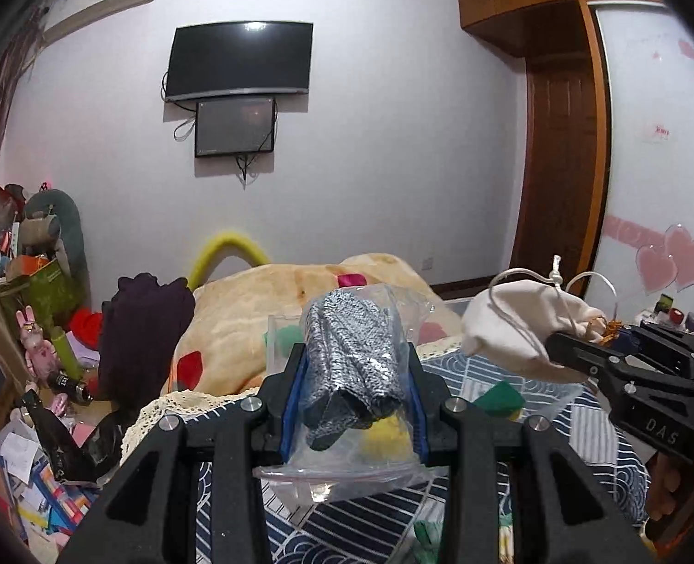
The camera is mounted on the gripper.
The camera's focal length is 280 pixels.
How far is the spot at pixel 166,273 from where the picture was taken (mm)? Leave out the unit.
1318
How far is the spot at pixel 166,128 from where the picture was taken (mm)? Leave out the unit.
1033
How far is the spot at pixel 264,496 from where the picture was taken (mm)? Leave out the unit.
169
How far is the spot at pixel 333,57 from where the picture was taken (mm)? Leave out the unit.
1162
